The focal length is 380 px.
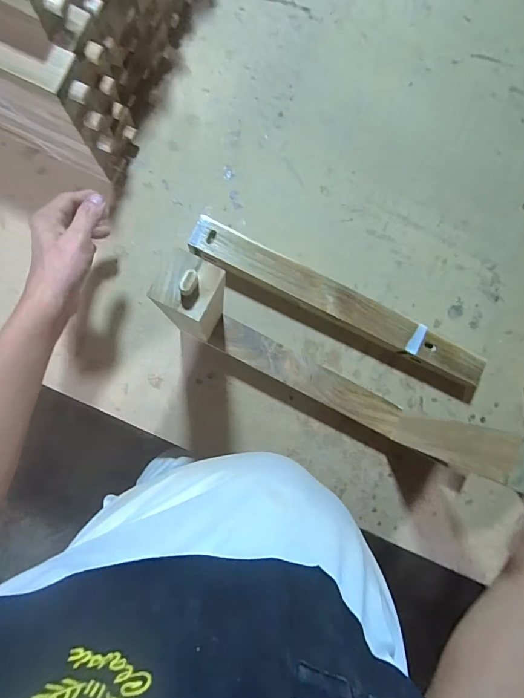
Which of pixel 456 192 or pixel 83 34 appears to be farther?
pixel 456 192

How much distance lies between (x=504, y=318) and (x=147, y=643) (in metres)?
0.635

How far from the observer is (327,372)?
0.529m

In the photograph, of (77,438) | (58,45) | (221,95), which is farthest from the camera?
(77,438)

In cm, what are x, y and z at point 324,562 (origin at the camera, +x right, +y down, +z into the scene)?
(4.8, 16.6, 29.6)

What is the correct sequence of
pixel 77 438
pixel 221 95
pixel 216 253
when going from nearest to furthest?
pixel 216 253 < pixel 221 95 < pixel 77 438

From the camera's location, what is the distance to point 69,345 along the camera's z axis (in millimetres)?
533

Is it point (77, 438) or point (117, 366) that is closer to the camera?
point (117, 366)

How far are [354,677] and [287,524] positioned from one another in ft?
0.359

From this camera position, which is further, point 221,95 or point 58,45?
point 221,95

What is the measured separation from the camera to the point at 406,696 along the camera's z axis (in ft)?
0.772

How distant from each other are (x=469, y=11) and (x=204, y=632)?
921mm

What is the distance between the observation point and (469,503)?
0.581 meters

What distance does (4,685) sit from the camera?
0.156m

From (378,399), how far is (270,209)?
319mm

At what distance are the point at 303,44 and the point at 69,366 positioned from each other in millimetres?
603

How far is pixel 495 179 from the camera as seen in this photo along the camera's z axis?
62.8cm

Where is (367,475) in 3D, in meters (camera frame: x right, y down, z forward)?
(0.156, 0.187, 0.566)

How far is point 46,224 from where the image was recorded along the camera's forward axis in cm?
39.2

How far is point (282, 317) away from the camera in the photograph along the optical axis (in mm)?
579

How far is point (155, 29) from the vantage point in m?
0.510

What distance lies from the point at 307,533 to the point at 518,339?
1.616ft

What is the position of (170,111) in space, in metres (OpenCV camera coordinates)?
(-0.135, -0.351, 0.565)
